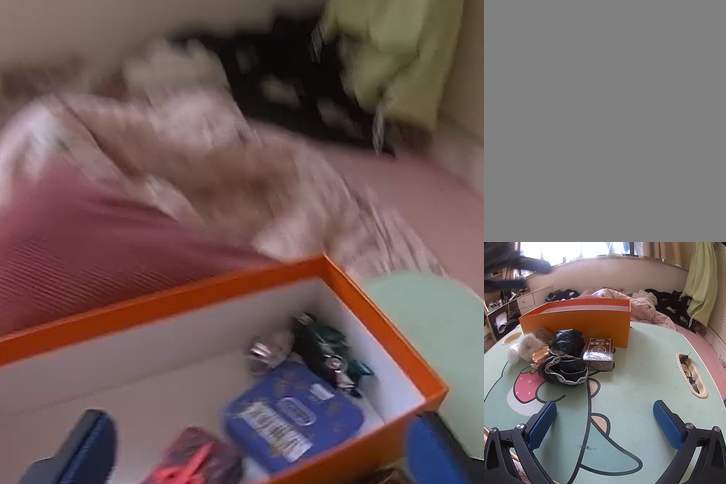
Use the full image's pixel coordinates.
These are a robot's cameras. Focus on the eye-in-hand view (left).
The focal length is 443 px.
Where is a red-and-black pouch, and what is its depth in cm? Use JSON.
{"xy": [190, 476], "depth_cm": 21.5}
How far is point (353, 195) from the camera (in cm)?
75.4
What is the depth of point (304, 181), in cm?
70.2
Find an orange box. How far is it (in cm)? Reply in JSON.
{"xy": [411, 354], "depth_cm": 22.6}
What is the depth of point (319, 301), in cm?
28.9
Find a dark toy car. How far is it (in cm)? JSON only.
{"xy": [333, 351], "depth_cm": 26.4}
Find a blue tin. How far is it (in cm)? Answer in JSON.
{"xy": [293, 426], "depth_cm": 23.9}
